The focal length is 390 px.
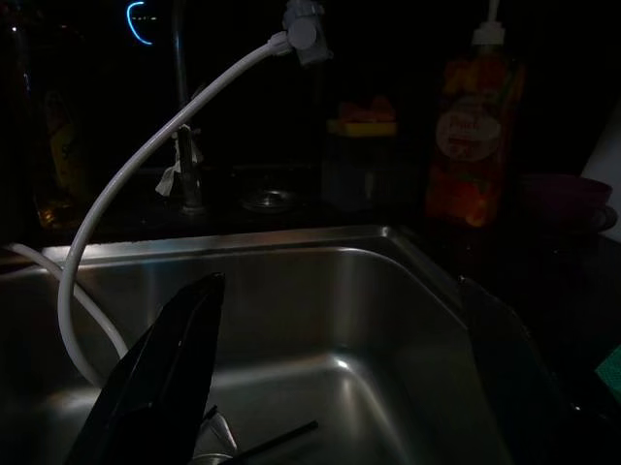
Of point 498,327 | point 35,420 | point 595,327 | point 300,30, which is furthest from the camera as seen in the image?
point 35,420

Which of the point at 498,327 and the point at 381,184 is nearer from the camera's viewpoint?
the point at 498,327

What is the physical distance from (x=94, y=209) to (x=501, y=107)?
1.377ft

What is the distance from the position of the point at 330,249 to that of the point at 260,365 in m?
0.18

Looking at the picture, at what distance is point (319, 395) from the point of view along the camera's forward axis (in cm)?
49.0

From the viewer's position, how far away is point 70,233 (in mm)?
452

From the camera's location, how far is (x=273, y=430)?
1.483ft

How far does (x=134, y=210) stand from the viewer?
20.10 inches

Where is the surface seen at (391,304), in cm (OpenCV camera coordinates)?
(9.9, 9.2, 46.6)

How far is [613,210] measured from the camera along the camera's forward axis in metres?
0.41

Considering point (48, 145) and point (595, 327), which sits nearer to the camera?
point (595, 327)

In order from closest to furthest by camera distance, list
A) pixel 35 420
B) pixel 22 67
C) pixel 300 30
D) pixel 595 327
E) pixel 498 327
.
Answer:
pixel 498 327, pixel 595 327, pixel 300 30, pixel 22 67, pixel 35 420

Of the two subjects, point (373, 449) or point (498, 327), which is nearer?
point (498, 327)

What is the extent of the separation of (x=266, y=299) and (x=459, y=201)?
0.869 ft

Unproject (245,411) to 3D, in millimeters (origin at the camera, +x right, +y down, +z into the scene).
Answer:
(-77, 224, 475)

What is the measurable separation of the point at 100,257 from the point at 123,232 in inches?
1.58

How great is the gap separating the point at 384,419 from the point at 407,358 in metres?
0.08

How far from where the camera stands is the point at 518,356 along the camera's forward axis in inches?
3.13

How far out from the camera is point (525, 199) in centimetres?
44.1

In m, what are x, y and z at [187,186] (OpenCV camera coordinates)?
(-0.146, -0.049, 0.476)

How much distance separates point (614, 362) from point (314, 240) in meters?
0.32

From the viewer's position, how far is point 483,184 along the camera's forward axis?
0.45m

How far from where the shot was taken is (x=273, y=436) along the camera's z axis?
445mm
